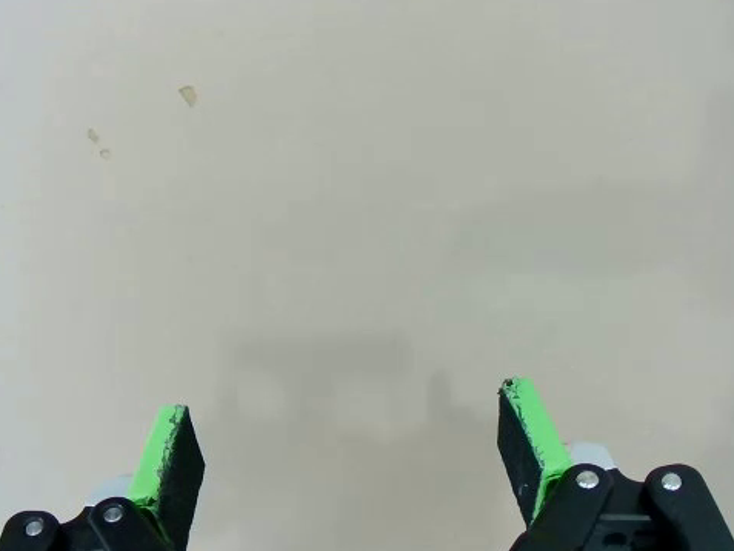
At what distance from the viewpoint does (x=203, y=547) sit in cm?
24.5

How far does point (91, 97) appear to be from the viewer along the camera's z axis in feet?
0.89

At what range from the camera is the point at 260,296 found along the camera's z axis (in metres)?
0.25

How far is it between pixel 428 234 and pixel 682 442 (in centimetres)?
15.8

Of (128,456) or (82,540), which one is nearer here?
(82,540)

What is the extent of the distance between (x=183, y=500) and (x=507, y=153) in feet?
0.66

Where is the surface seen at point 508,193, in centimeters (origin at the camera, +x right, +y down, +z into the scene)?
(6.4, -3.7, 24.4)

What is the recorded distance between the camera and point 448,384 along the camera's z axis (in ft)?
0.79

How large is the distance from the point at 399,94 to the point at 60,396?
0.23m

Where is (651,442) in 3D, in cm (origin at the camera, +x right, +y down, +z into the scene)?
(13.3, 7.9, 22.9)

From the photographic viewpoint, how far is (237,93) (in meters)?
0.26

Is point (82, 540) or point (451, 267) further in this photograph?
point (451, 267)

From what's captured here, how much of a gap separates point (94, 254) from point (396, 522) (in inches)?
7.77

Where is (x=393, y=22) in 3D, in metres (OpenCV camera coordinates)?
(0.013, -0.125, 0.256)

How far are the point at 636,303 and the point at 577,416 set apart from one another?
0.06 metres

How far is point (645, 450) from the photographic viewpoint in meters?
0.23

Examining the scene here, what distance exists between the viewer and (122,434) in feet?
0.83

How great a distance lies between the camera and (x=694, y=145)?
0.24m

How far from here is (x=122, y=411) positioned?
254 mm

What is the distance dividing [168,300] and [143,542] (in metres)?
0.18

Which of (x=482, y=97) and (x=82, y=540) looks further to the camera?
(x=482, y=97)
